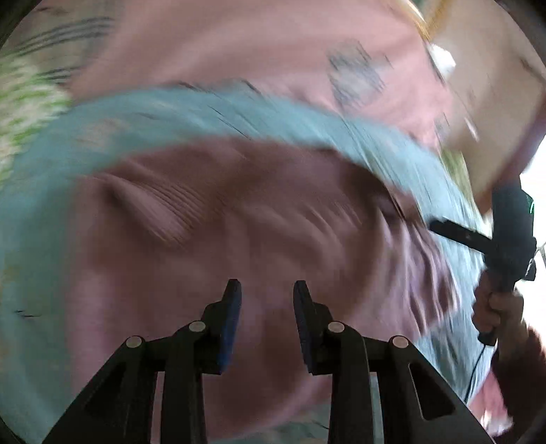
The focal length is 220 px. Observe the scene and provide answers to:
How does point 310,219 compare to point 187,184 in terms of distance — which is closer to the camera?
point 187,184

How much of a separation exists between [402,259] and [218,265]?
0.213m

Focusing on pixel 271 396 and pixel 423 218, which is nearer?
pixel 271 396

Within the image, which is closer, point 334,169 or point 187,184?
point 187,184

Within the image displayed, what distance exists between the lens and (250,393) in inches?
4.59

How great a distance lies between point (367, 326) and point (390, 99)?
59.1 centimetres

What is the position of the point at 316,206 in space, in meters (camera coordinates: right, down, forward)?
(0.049, -0.017, 0.238)

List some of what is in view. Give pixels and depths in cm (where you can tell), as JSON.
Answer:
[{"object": "light blue floral sheet", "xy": [201, 110], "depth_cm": 26.2}, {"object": "green checked pillow", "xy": [15, 110]}, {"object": "mauve knit sweater", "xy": [237, 219], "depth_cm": 19.4}]

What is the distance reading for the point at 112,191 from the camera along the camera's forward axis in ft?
0.511

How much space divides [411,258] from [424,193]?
23.9 cm

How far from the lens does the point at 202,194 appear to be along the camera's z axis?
7.56 inches

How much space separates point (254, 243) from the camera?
0.188 meters

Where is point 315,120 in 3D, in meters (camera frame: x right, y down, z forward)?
(0.077, -0.186, 0.360)

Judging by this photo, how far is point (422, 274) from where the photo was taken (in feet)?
0.786

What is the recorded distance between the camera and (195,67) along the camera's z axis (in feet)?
0.866

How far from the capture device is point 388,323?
0.184 metres

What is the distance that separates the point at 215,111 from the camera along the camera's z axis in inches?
10.64

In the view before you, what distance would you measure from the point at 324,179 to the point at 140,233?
0.216 meters
